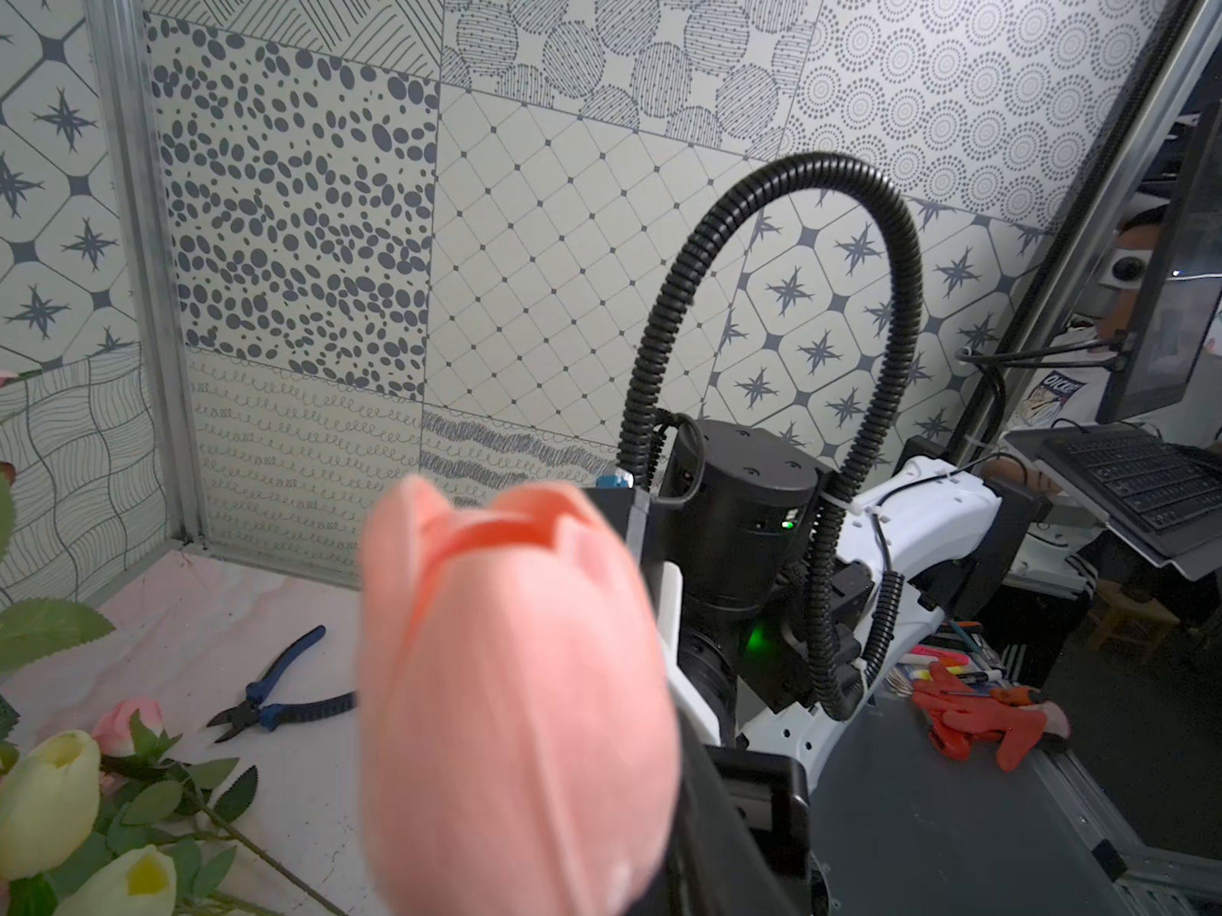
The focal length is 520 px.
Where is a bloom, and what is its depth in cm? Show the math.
Position in the image: (47, 801)
Endpoints: (6, 774), (82, 841)
Size in the image = sqrt((82 - 6)^2 + (841 - 774)^2) = 101 px
True size: about 3.7 cm
Distance from the camera = focal length * true size / size in the image = 520 * 3.7 / 101 = 19.0 cm
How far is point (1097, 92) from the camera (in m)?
0.50
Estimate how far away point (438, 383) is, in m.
0.67
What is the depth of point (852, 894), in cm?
52.1
